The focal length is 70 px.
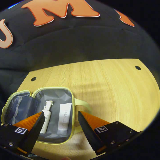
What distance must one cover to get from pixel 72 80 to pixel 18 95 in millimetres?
379

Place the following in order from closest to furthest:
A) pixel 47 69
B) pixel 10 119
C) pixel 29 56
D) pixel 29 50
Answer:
pixel 10 119 < pixel 29 50 < pixel 29 56 < pixel 47 69

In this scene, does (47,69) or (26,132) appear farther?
(47,69)

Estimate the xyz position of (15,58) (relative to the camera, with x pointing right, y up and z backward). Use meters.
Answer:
(-0.496, 0.214, -0.378)

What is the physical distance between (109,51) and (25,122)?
56.1 cm

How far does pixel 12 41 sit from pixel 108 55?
0.70 m

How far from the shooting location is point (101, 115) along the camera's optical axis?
0.26 m

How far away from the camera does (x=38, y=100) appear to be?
1.027 feet

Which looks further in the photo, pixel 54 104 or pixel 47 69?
pixel 47 69

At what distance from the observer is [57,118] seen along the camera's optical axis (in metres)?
0.24

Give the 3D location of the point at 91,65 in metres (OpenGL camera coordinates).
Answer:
(0.088, 0.120, -0.513)

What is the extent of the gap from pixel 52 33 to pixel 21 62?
396mm

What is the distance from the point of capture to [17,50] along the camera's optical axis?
1.077 feet

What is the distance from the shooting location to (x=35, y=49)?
1.214 feet

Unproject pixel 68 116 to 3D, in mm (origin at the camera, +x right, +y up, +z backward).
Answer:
(-32, -152, -231)

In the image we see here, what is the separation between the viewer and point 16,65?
17.40 inches

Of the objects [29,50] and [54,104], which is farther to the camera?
[29,50]

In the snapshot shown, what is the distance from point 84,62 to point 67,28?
1.059 ft

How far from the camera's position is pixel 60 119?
0.23m

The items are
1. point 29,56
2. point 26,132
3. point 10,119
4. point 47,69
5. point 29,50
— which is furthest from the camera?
point 47,69

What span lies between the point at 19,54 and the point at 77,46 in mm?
424

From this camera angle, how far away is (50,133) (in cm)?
18.8

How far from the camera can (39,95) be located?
32.7 cm
